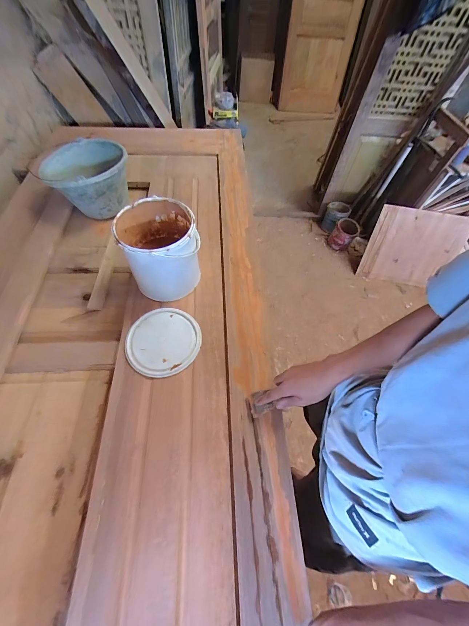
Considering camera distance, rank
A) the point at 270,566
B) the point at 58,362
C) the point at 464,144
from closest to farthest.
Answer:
the point at 270,566, the point at 58,362, the point at 464,144

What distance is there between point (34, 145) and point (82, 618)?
68.65 inches

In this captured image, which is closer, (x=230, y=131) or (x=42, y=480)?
(x=42, y=480)

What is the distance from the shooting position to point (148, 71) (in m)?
1.437

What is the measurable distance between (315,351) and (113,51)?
1902mm

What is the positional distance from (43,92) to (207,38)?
46.00 inches

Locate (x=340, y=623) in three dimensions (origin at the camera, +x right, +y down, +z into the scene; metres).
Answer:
(0.140, 0.409, 0.333)

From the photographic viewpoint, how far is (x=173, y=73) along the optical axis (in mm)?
1627

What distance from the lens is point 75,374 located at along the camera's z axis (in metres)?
0.606

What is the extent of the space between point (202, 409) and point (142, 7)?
1937 millimetres

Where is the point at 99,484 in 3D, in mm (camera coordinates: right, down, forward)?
(-245, 312, 461)

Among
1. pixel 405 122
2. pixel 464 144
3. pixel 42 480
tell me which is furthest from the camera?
pixel 405 122

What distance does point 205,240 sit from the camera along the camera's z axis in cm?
76.1

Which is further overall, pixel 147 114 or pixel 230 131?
pixel 147 114

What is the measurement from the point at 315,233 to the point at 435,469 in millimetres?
2339

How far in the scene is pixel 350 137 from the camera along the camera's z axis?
1.843 meters

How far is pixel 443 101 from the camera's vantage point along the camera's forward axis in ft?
5.225

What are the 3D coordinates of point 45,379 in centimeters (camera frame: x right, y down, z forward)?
(-44.7, 15.8, 59.8)

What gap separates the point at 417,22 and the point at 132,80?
150.7 cm

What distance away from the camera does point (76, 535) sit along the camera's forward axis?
45.2 centimetres

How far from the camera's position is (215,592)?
0.401 m

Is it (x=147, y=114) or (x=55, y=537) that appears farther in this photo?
(x=147, y=114)

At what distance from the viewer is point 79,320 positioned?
2.226 feet
